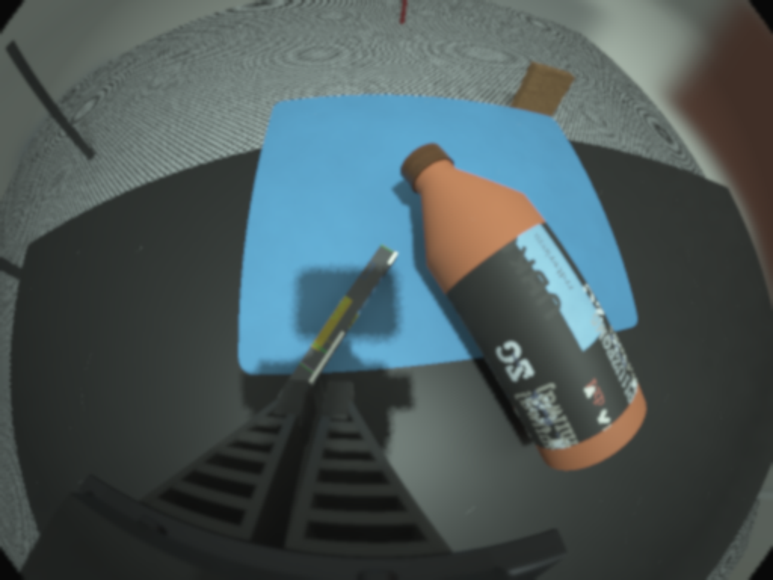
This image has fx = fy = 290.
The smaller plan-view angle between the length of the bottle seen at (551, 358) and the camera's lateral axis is 60°.
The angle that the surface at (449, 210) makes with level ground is 51°.
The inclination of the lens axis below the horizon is 71°.
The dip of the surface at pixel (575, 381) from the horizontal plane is 31°.
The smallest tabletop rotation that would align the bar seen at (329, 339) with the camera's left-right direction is 59°.
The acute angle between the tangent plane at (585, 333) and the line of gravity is 84°.
